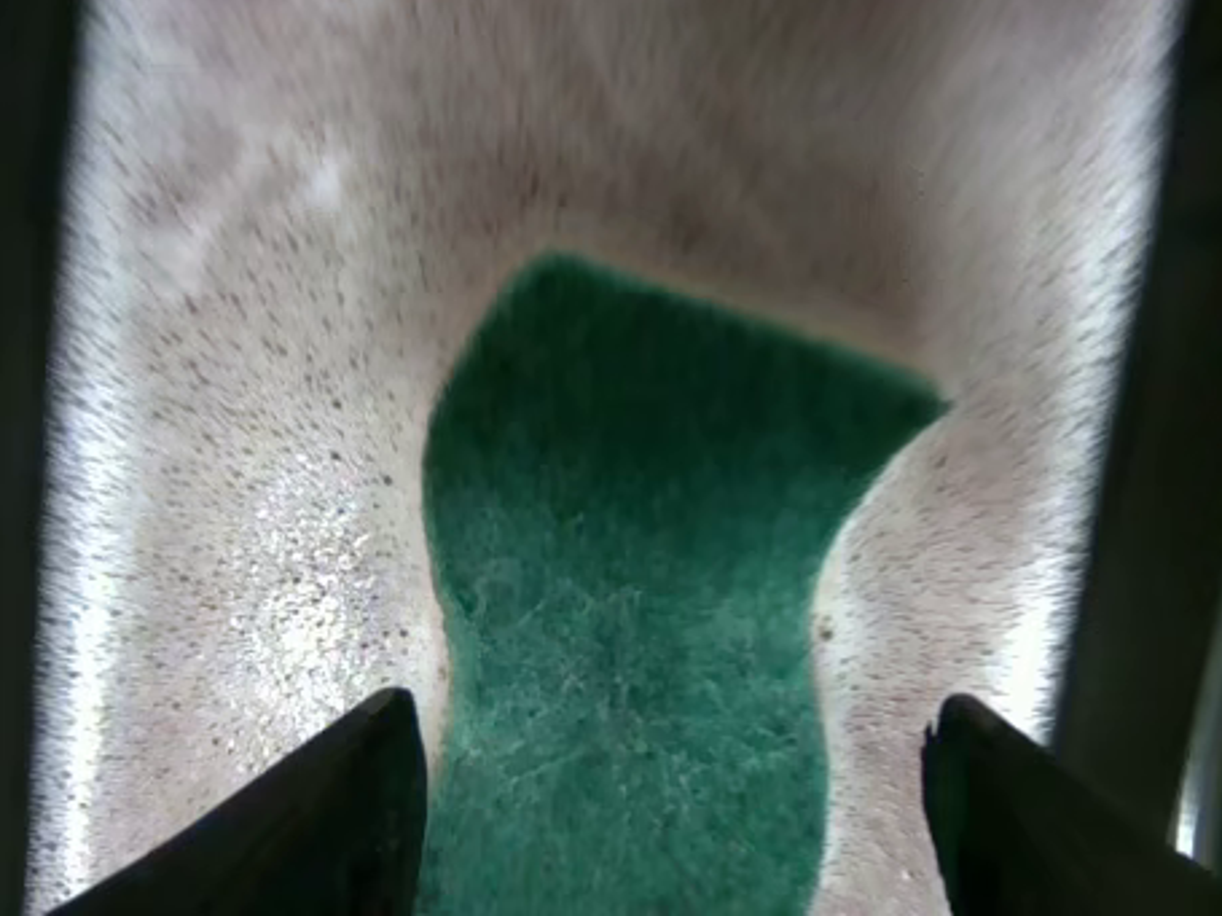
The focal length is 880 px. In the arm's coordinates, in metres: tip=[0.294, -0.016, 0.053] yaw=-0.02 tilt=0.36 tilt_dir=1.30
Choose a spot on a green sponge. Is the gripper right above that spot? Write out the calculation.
Green sponge: at (664, 441)
Where the gripper would land: (646, 629)
Gap right in the image: about 0.002 m
Gap up in the image: about 0.029 m
Image right, in the arm's axes = (cos(yaw), sin(yaw)) = (cos(-0.02), sin(-0.02)) = (1.000, -0.020)
Image up, in the arm's axes = (-sin(yaw), cos(yaw)) = (0.020, 1.000)
Move = gap right * image right + gap up * image up = 0.002 * (1.000, -0.020) + 0.029 * (0.020, 1.000) = (0.003, 0.029) m
Target = tip + move = (0.294, -0.016) + (0.003, 0.029) = (0.297, 0.013) m
Length of the move = sqrt(0.003^2 + 0.029^2) = 0.029 m
Lined up (within 0.02 m)? 0.029 >= 0.02, so no
